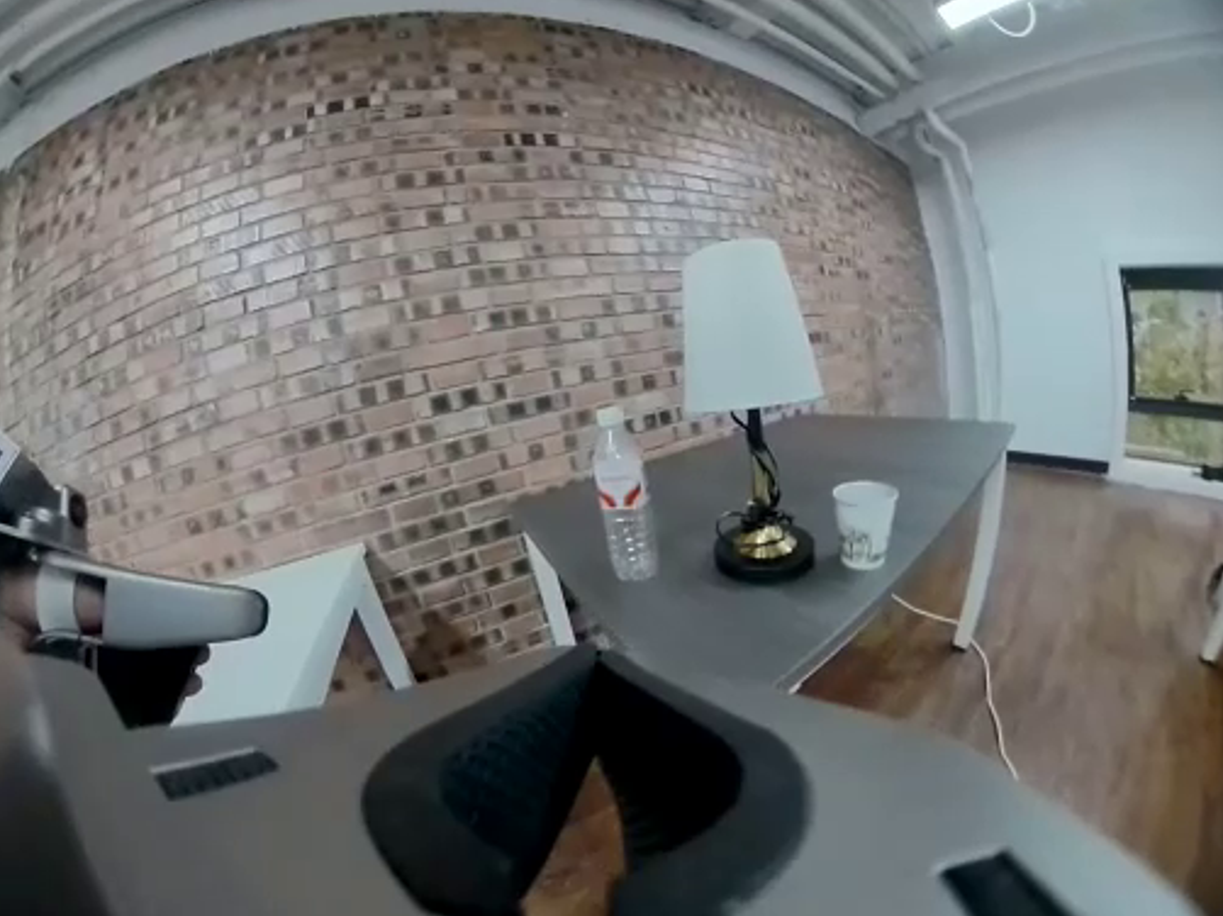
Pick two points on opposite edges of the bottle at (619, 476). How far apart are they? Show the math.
Actual span ≈ 22.4 cm
Opposite edges: (608, 407), (636, 577)
Apparent span = √((636 − 608)² + (577 − 407)²) = 172 px
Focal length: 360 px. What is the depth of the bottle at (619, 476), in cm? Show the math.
Depth = focal length × actual span ÷ apparent span = 360 × 22.4 ÷ 172 = 46.9 cm
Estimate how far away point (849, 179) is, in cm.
142.4
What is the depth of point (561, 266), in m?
0.942
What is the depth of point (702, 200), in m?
1.093
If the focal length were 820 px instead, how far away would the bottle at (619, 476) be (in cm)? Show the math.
Depth = focal length × actual span ÷ apparent span = 820 × 22.4 ÷ 172 = 106.8 cm
